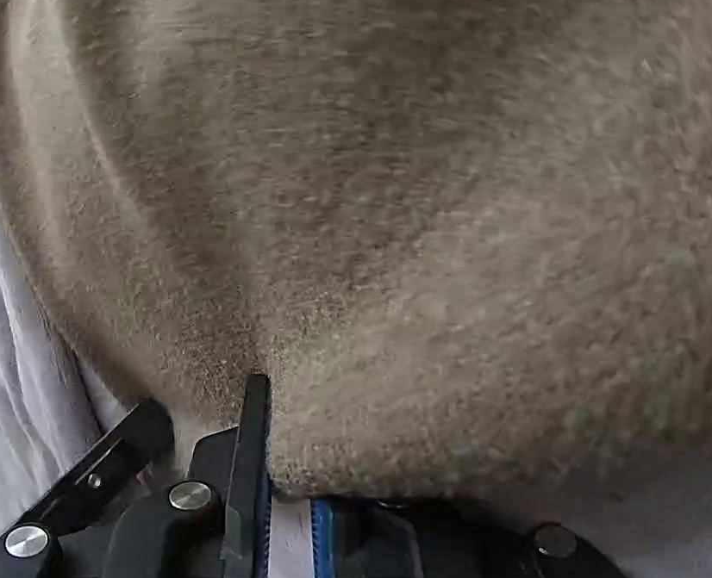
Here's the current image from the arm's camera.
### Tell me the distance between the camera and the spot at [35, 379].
~184 mm

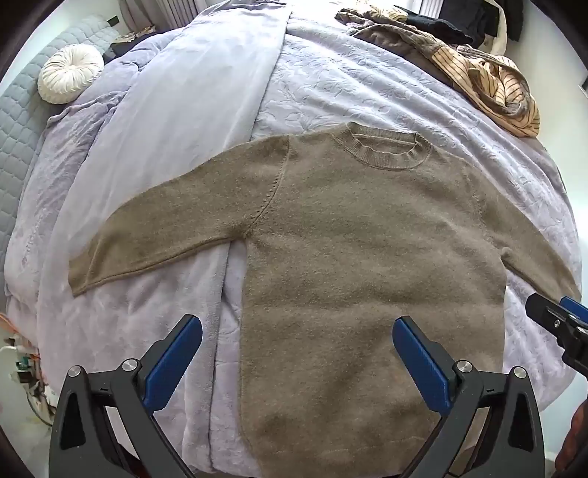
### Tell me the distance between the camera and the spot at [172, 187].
~334 mm

